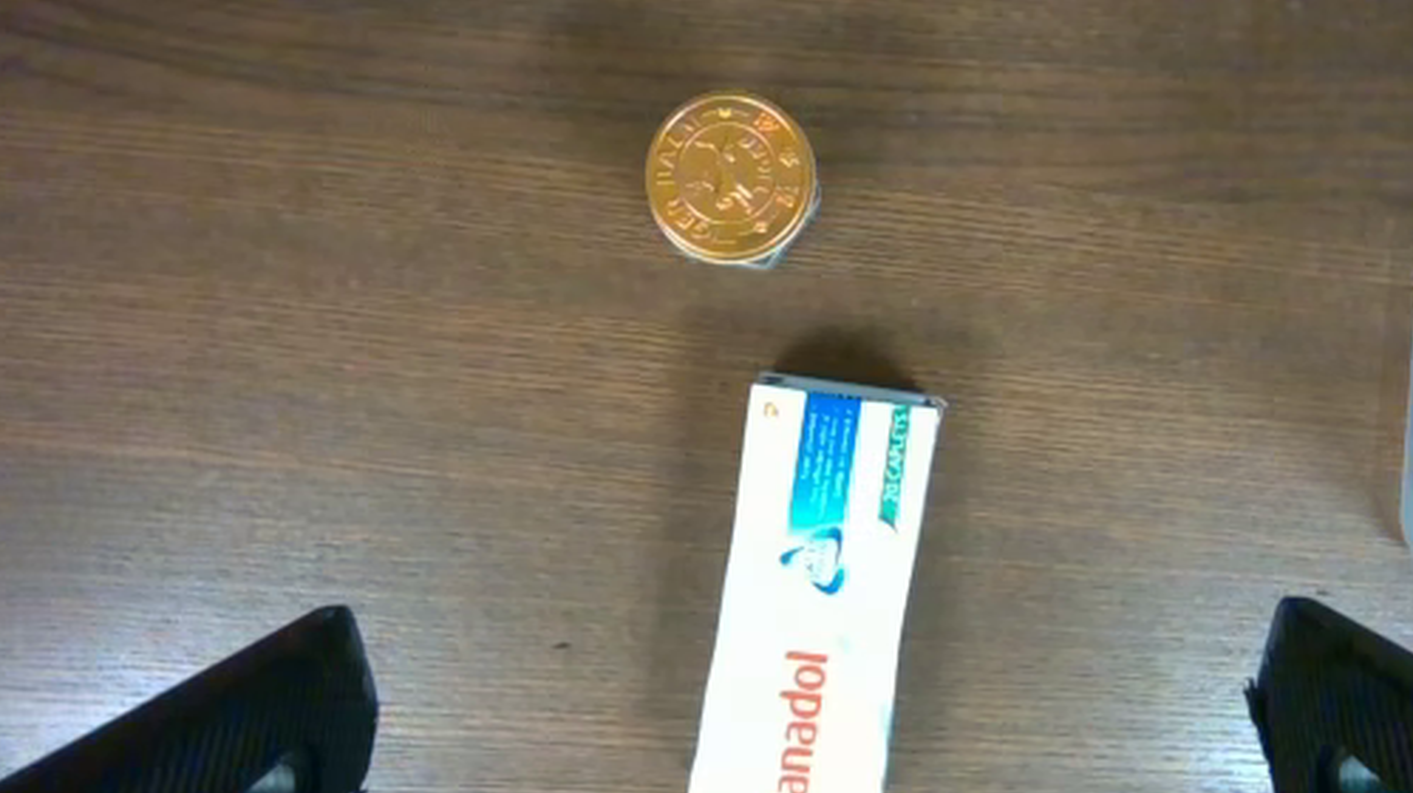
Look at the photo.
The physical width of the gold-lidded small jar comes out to 4.0 cm.
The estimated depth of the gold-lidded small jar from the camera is 21.3 cm.
